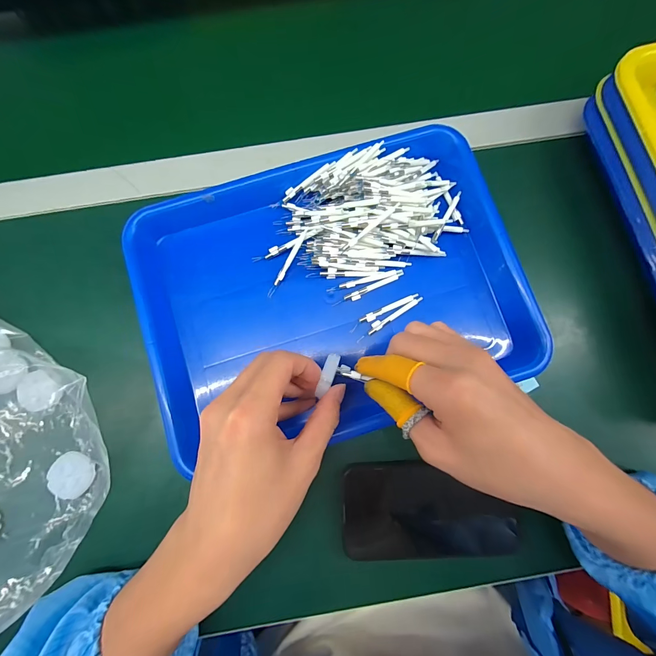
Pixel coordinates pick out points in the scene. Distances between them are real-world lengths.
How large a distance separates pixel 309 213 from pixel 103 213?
0.770 feet

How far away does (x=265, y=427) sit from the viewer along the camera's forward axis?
0.177 meters

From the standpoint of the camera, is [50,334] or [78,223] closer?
[50,334]

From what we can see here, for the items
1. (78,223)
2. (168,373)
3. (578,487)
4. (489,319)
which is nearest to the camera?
(578,487)

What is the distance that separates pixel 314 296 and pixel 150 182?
1.252ft

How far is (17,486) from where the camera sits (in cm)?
27.3

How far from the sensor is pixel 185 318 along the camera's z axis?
28.7 centimetres

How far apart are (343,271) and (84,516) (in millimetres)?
307

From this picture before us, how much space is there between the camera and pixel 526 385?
0.290 metres

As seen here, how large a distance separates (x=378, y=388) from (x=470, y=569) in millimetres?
229

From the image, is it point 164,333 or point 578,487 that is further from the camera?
point 164,333

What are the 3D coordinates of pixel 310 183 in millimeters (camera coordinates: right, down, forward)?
(-16, -134, 290)

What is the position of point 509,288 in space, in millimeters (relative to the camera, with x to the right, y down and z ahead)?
(165, -36, 284)

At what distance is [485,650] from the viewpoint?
0.285 m

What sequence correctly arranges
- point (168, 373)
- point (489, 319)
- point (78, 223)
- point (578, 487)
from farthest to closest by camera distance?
point (78, 223) → point (489, 319) → point (168, 373) → point (578, 487)

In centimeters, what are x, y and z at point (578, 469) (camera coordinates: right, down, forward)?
(14.2, 8.0, 17.7)

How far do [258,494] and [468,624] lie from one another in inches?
11.60

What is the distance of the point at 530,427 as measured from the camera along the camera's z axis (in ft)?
0.590

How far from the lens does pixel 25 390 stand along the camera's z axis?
0.276m

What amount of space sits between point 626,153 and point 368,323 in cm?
27.2

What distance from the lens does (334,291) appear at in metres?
0.290

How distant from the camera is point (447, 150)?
302 millimetres

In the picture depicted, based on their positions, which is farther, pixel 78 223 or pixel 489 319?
pixel 78 223
